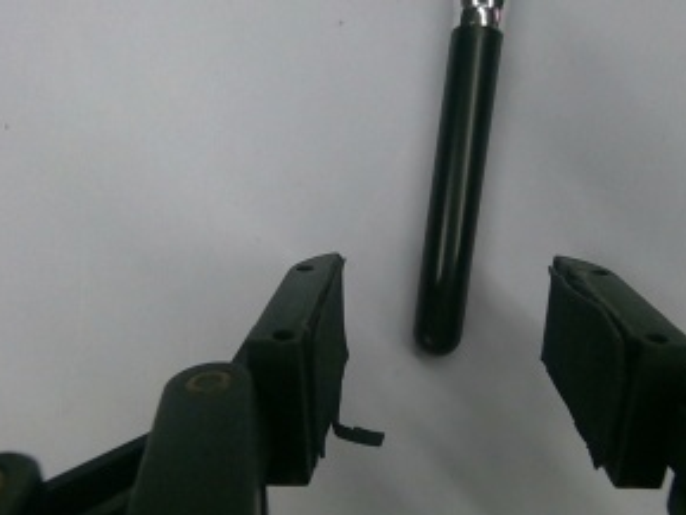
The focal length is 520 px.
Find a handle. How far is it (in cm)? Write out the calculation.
Position in the image: (454, 179)
Edge pixels: (435, 173), (482, 179)
Apparent size = sqrt((482 - 435)^2 + (179 - 173)^2) = 47 px
Actual size ≈ 1.1 cm
Depth = focal length * actual size / apparent size = 520 * 1.1 / 47 = 12.2 cm
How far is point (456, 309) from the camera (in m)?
0.120
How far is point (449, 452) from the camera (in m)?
0.133
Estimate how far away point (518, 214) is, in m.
0.128
